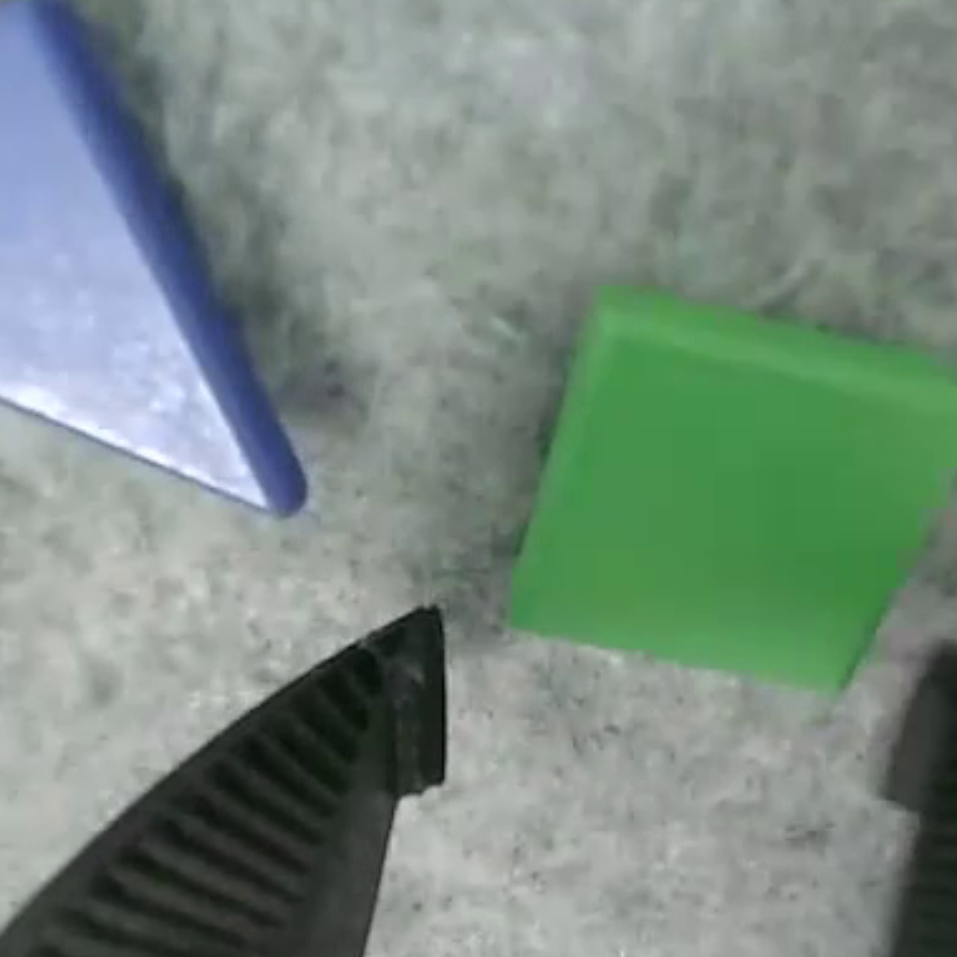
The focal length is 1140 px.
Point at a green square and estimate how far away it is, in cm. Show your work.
Pixel: (751, 473)
Opposite edges: (551, 453), (926, 536)
Size in the image = sqrt((926 - 551)**2 + (536 - 453)**2) = 384 px
Physical size ~ 3.5 cm
Distance = focal length * physical size / size in the image = 1140 * 3.5 / 384 = 10.4 cm
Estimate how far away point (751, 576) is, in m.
0.106
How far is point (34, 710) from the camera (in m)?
0.127
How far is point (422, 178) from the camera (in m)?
0.101
